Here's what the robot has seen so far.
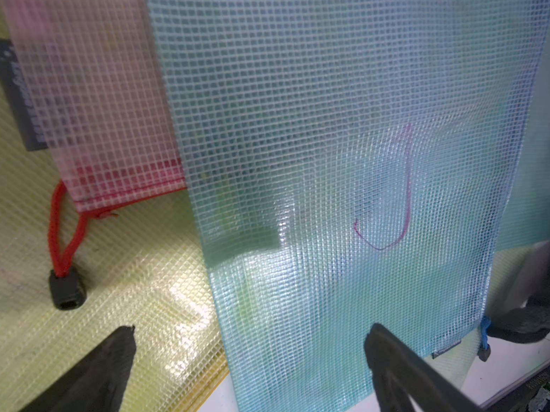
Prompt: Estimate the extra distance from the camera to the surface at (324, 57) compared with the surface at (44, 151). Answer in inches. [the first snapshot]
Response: 1.0 in.

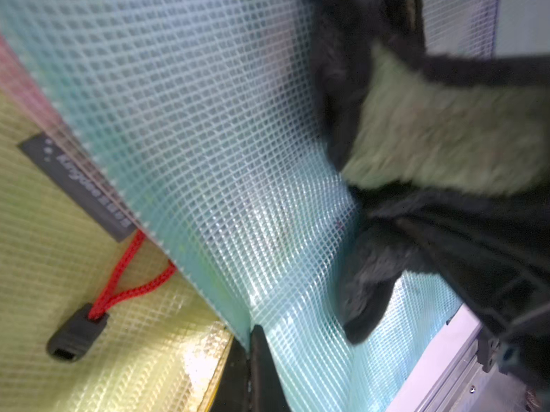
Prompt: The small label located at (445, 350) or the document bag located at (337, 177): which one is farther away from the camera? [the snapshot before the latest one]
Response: The small label.

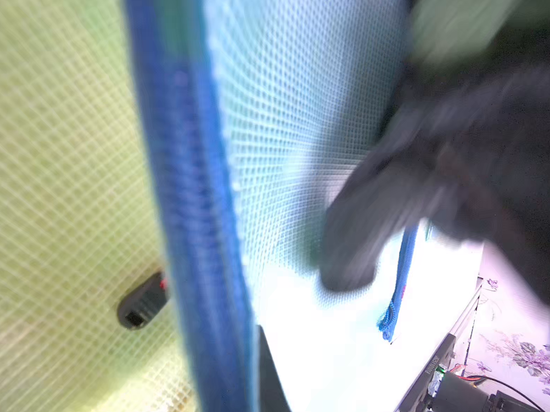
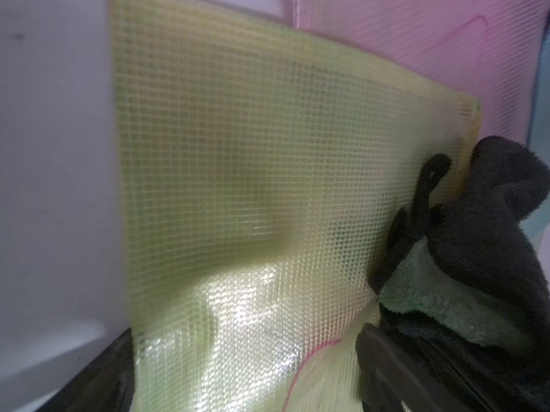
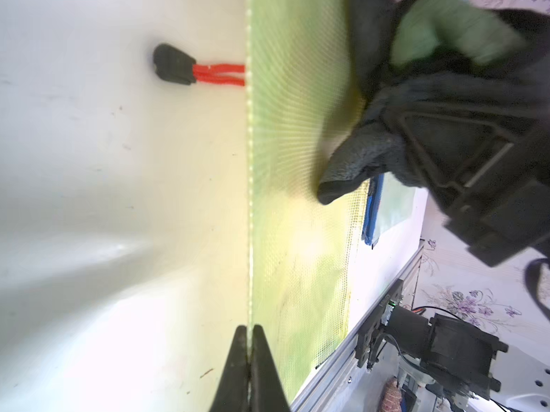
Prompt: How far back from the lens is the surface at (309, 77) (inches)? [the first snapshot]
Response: 4.3 in.

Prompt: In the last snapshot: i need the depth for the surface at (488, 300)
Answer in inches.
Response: 24.9 in.

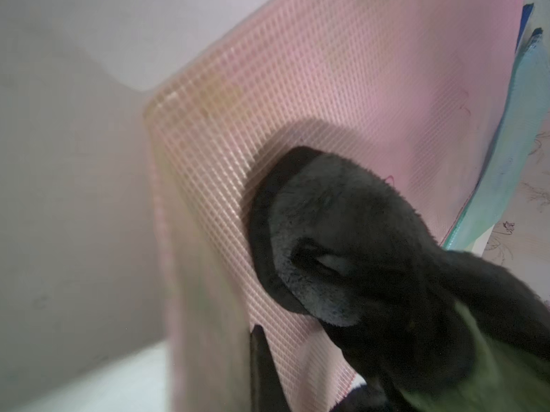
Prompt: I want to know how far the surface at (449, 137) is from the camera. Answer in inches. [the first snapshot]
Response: 6.1 in.

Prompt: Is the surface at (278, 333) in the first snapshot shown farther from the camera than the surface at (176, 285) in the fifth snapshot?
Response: Yes.

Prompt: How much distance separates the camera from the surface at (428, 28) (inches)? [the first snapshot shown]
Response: 5.1 in.

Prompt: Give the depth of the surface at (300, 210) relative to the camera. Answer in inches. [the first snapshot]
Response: 5.1 in.

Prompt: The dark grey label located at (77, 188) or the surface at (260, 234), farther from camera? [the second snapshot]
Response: The surface at (260, 234).

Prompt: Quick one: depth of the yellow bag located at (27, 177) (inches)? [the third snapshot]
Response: 2.1 in.

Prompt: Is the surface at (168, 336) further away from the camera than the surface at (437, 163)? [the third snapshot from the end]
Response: No.

